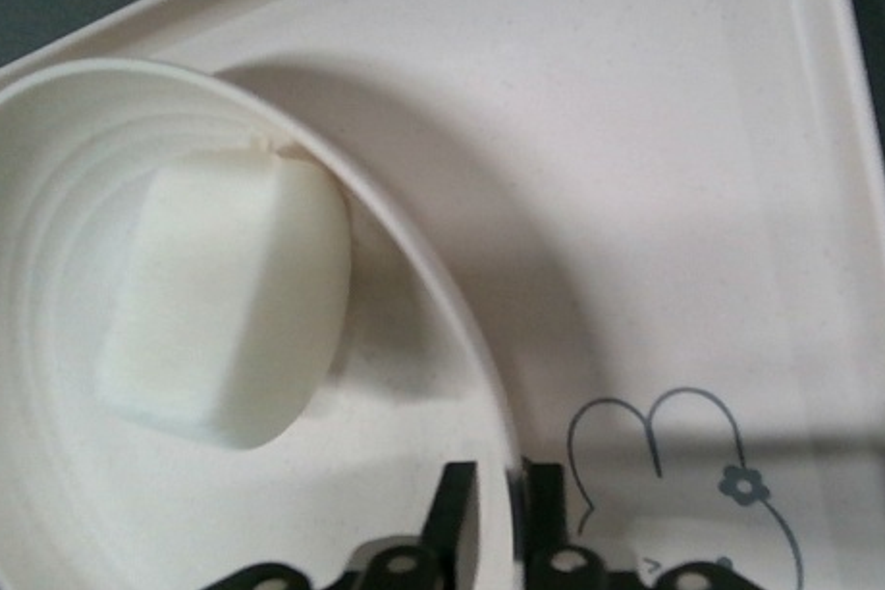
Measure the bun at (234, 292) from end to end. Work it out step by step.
Actual span: about 6.0 cm
Endpoints: (191, 439), (276, 152)
Span in the image = sqrt((276 - 191)^2 + (439 - 152)^2) = 299 px
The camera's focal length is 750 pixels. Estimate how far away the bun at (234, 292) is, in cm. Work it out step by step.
Depth = focal length * actual span / span in the image = 750 * 6.0 / 299 = 15.1 cm
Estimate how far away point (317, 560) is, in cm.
19.2
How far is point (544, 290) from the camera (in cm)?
16.9
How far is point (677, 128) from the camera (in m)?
0.15
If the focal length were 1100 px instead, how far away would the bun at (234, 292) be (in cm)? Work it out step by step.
Depth = focal length * actual span / span in the image = 1100 * 6.0 / 299 = 22.1 cm
